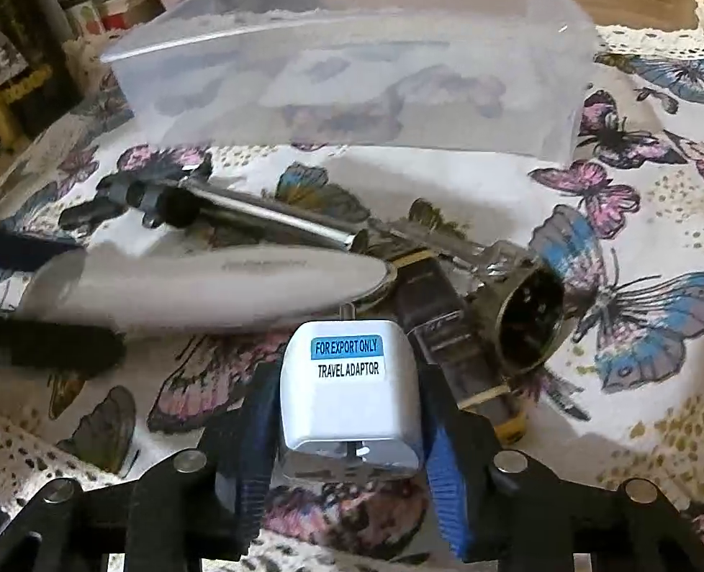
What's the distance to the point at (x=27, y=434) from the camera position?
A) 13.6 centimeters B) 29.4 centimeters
A)
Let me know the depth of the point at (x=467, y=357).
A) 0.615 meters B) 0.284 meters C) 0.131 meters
C)
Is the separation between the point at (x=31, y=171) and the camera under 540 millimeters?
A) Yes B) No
A)
